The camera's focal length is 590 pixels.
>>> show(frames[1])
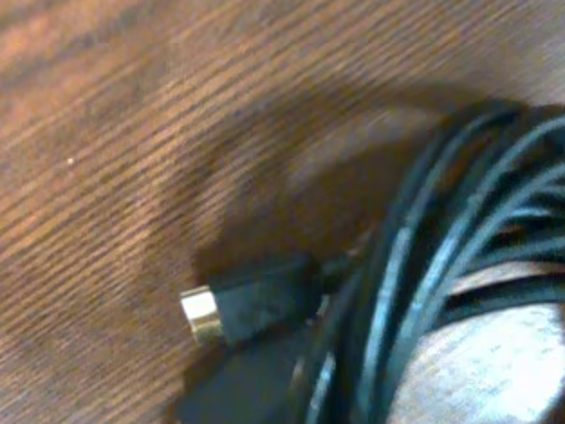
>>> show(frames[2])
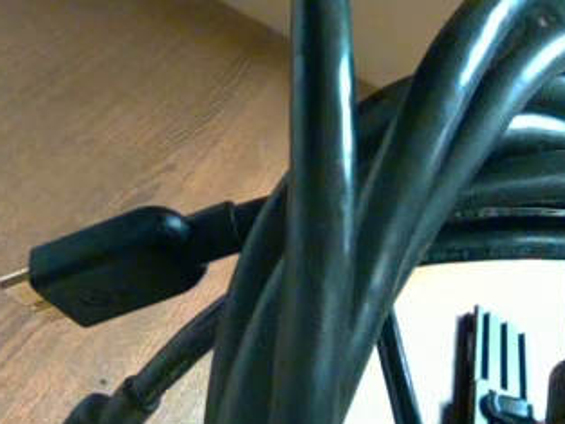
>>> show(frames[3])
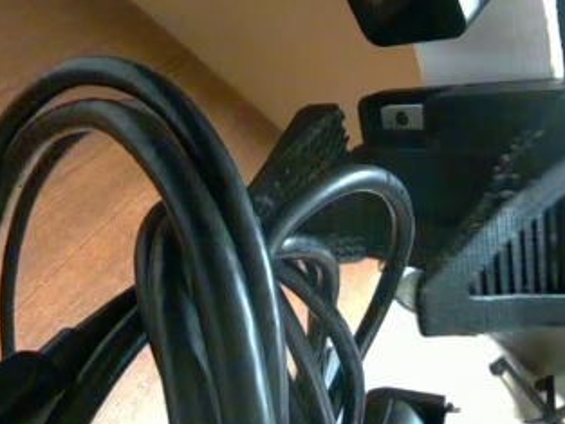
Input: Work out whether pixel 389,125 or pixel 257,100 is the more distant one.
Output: pixel 257,100
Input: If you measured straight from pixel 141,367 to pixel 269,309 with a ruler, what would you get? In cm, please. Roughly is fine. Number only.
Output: 43
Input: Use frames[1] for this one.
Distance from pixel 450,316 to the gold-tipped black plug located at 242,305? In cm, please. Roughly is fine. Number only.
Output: 4
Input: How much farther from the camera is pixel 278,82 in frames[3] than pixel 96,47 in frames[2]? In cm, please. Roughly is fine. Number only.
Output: 22
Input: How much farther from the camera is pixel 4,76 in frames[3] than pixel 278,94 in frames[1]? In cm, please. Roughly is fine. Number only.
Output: 47
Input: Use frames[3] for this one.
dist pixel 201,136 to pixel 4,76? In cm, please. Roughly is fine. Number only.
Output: 60
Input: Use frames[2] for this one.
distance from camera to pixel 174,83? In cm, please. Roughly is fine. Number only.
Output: 66
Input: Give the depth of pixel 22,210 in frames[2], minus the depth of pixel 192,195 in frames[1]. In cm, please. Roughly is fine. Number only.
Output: 33
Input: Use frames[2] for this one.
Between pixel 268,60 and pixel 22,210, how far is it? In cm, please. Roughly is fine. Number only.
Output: 43
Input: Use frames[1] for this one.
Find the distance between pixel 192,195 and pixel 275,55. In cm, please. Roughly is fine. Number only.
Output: 3
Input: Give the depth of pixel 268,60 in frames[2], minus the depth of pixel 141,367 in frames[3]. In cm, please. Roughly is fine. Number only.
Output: 31
